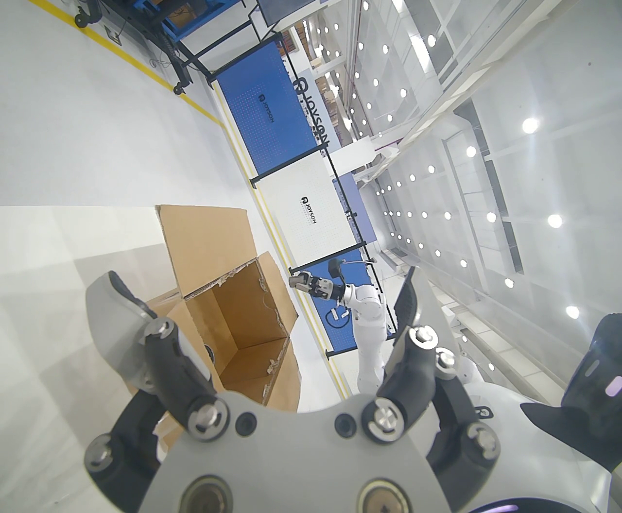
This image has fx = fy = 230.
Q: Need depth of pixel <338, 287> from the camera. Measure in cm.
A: Around 76.1 centimetres
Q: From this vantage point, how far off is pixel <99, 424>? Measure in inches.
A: Around 10.9 inches
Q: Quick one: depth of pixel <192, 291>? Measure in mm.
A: Around 306 millimetres
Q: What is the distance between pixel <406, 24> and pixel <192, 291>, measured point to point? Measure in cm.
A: Around 670.8 centimetres
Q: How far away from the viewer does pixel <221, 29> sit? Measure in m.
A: Around 2.263 metres
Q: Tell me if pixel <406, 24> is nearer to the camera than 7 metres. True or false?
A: True
